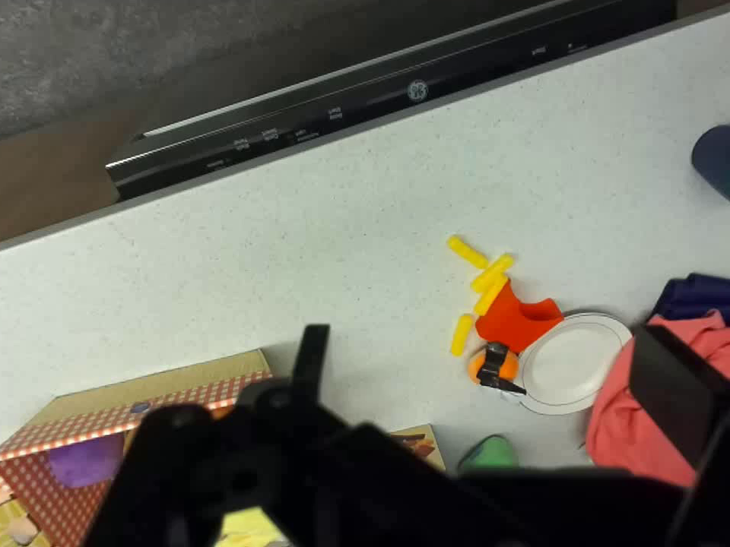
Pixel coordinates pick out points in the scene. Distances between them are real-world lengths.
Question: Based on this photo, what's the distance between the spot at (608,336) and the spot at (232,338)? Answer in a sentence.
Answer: It's about 435 mm.

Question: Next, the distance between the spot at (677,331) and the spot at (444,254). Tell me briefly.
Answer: ~301 mm

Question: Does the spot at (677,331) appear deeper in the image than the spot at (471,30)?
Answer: Yes

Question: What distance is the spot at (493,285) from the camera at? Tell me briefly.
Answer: About 599 mm from the camera.

